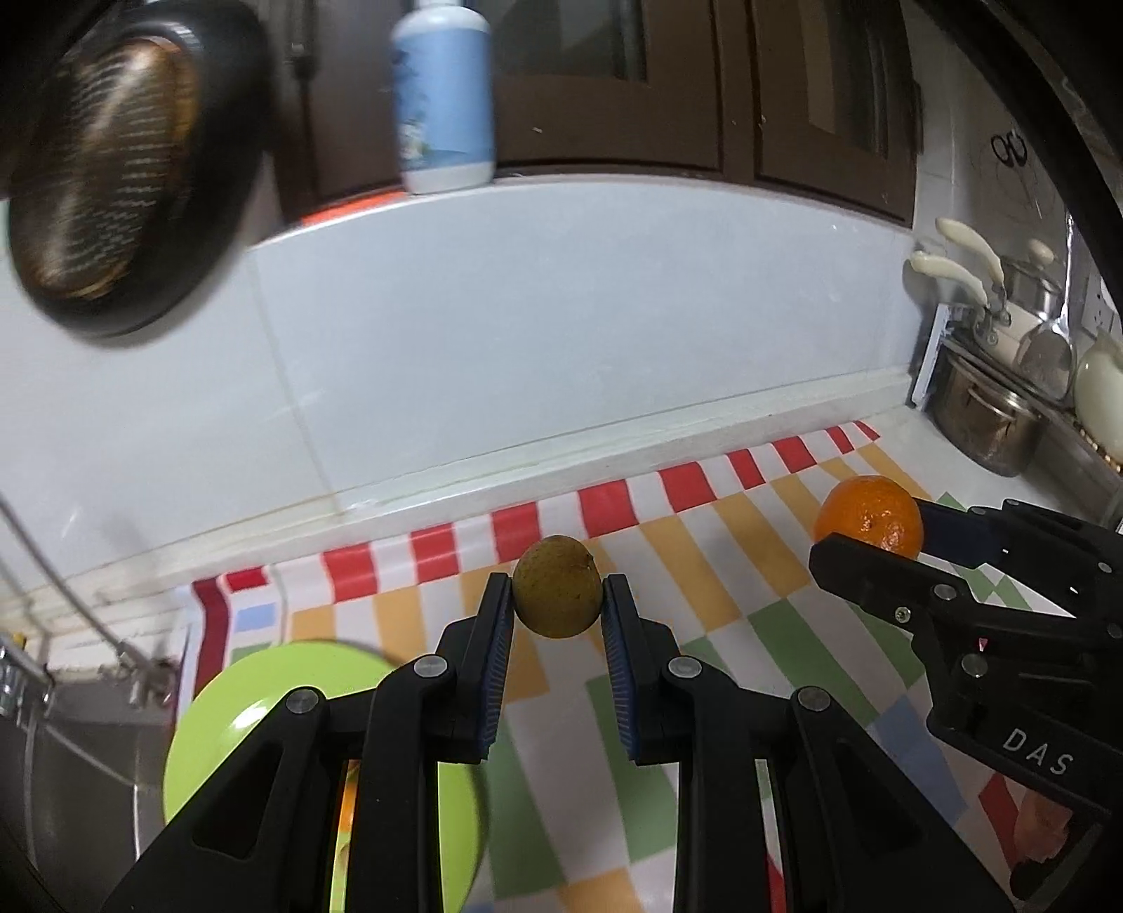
How far is the striped cloth at (702,583) from where the picture was taken? No need to be exact. Say it as you would aloud. Answer: two hundred ninety-one millimetres
What's the actual width across the small yellow-green fruit at (557,596)? No need to be exact. Say it as you would aloud. Answer: twenty-four millimetres
The lime-green plate at (232,723) or the small yellow-green fruit at (557,596), farther from camera? Answer: the lime-green plate
